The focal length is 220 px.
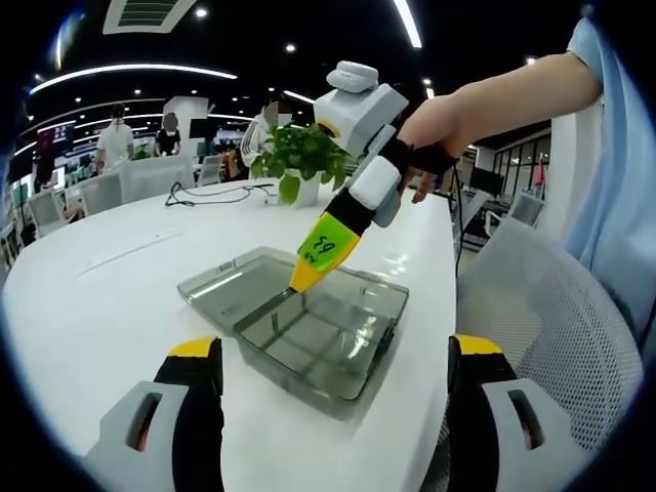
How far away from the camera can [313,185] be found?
2.350 ft

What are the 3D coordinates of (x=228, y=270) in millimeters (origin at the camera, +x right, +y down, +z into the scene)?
(-146, 35, 273)

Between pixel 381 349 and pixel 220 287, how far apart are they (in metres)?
0.198

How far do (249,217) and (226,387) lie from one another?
0.494 m

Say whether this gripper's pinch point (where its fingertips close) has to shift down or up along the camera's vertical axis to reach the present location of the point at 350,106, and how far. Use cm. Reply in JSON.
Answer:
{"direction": "up", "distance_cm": 17.0}

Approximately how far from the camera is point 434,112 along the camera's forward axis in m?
0.148

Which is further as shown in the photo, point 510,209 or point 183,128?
point 183,128

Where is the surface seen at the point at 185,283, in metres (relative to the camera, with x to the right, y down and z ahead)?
(-0.182, 0.047, 0.217)

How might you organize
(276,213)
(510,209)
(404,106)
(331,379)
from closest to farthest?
(404,106) → (331,379) → (276,213) → (510,209)

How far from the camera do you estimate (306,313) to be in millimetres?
252

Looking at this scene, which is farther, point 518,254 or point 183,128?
point 183,128

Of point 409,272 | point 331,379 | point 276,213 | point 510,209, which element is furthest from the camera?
point 510,209

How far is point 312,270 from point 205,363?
0.393 ft

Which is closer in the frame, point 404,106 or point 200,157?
point 404,106

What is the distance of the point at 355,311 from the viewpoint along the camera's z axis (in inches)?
10.47

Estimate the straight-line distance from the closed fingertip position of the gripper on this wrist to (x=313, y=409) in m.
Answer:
0.083

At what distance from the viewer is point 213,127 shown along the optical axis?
3147mm

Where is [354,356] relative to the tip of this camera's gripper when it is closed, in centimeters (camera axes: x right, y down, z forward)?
(1.7, 5.5, 8.3)

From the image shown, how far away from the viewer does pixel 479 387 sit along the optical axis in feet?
0.182

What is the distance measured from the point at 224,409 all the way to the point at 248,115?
5880 millimetres

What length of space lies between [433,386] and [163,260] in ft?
1.460

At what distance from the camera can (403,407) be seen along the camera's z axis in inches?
5.64

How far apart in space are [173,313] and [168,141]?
3907 millimetres

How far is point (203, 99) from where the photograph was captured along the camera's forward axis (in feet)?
12.160

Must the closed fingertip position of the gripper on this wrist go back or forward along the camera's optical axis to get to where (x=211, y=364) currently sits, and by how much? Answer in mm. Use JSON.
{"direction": "back", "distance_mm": 47}

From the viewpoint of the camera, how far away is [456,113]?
0.145 m

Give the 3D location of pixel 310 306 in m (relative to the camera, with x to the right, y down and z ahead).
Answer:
(-0.029, 0.078, 0.262)
